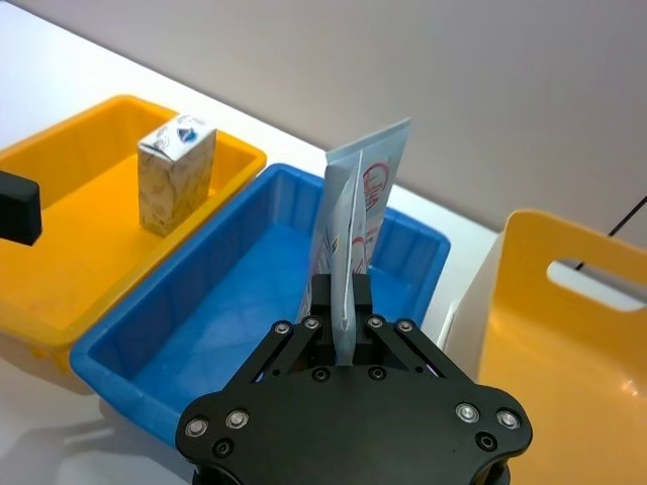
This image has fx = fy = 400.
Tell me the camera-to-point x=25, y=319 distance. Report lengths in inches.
~8.9 inches
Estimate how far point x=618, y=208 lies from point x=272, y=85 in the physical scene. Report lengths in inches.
~15.7 inches
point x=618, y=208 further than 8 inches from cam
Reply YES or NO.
YES
